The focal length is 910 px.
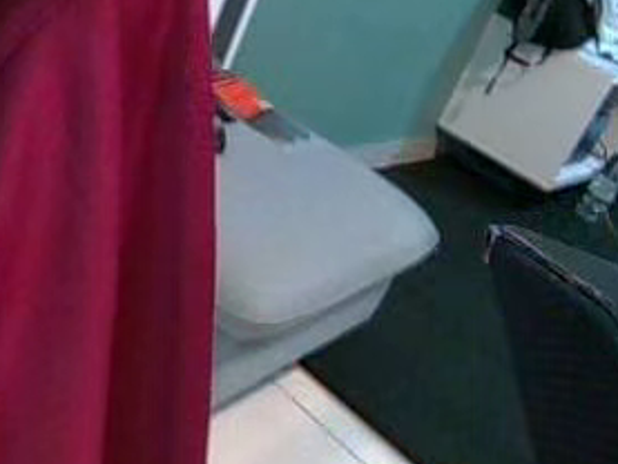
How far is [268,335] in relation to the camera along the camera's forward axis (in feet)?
3.49

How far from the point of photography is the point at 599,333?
3.64 inches

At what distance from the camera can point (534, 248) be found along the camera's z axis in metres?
0.11

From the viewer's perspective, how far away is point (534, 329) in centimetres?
10.6

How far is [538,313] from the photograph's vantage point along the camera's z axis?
0.10 m
